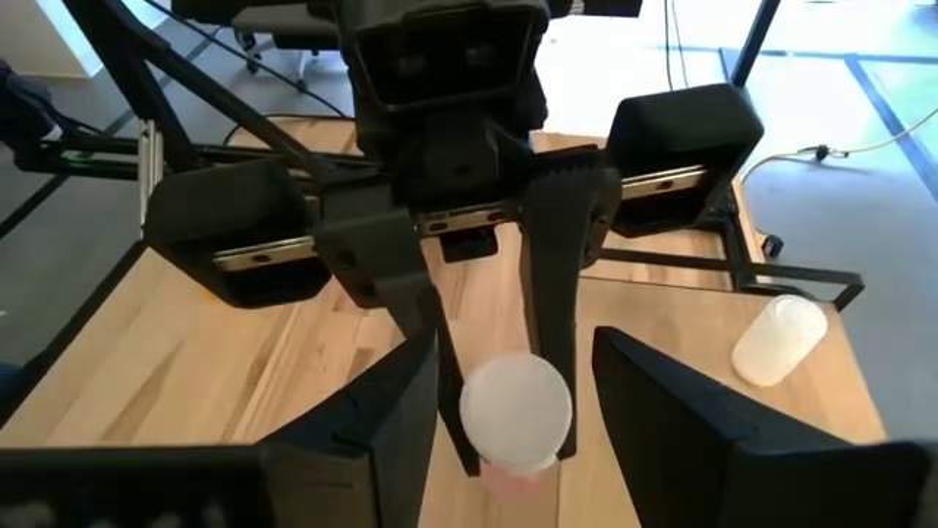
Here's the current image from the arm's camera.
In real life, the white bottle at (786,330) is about 6.4 cm long.
